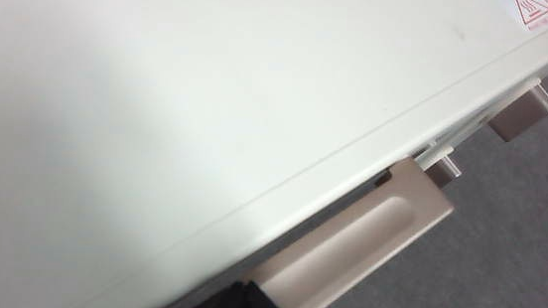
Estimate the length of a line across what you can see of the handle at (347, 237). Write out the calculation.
Real size ≈ 2.2 cm
Edges: (333, 217), (373, 271)
Size in pixels = √((373 − 333)² + (271 − 217)²) = 67 px
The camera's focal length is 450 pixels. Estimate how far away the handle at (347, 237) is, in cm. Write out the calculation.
Depth = focal length × real size ÷ size in pixels = 450 × 2.2 ÷ 67 = 14.8 cm
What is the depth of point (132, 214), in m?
0.130
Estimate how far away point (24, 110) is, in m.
0.135
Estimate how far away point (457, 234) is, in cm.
39.7
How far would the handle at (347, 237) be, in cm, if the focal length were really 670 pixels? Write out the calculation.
Depth = focal length × real size ÷ size in pixels = 670 × 2.2 ÷ 67 = 22.0 cm
